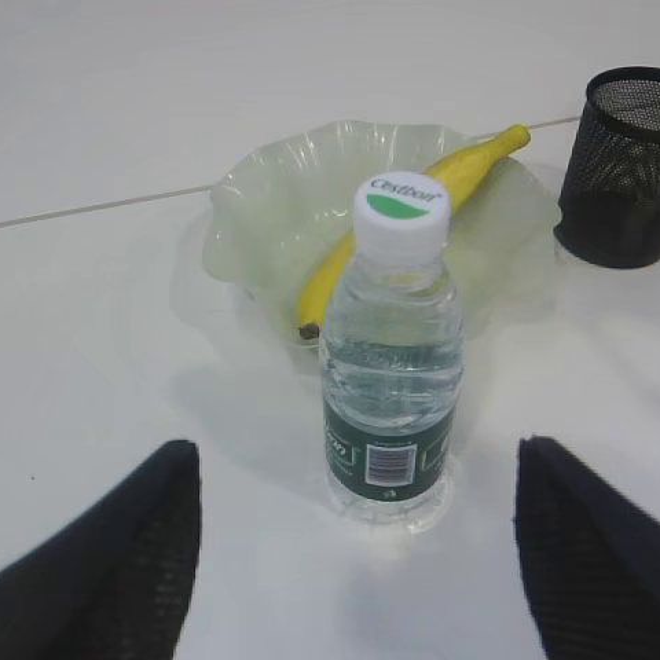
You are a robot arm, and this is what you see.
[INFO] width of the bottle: 2 inches.
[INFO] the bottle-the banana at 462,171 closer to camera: The bottle.
